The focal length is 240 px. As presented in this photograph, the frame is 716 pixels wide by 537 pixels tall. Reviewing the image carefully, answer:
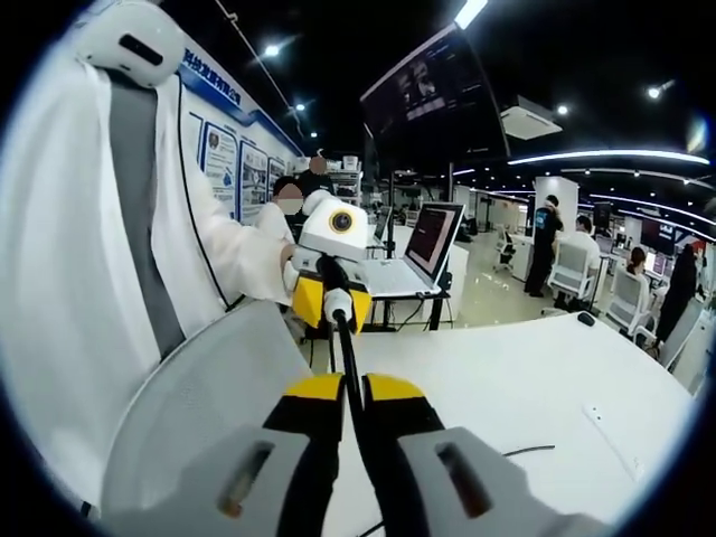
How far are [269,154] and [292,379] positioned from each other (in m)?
3.39

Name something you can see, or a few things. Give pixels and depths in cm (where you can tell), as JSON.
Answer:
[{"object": "cable", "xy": [349, 370]}, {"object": "gland", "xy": [337, 305], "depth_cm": 17.4}]

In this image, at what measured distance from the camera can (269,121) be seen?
2567 mm

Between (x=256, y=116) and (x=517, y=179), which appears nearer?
(x=256, y=116)

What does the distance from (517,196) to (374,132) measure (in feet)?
17.62

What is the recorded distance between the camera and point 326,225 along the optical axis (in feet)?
0.82

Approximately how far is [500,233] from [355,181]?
10.054ft

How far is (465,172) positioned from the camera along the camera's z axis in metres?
4.71

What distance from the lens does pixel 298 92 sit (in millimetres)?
2550

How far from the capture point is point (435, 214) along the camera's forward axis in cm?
71.3

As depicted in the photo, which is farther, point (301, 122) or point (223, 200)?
point (301, 122)

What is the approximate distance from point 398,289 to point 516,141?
4376mm

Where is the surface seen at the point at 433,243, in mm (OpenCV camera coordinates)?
(225, -77, 681)

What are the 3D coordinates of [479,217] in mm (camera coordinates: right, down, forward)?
(2797, -1191, 4854)

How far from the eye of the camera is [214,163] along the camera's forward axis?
1718mm

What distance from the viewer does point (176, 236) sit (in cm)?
22.8

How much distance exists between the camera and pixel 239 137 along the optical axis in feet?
6.78

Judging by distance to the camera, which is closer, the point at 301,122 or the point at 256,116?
the point at 256,116
